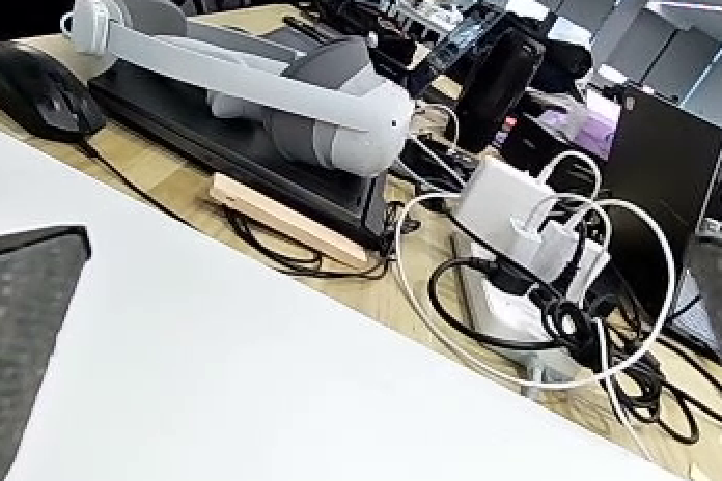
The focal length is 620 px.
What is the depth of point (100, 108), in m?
0.492
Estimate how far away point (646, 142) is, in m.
0.905
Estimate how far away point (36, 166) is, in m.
0.397
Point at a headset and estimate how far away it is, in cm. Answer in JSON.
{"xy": [330, 110], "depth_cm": 51.3}
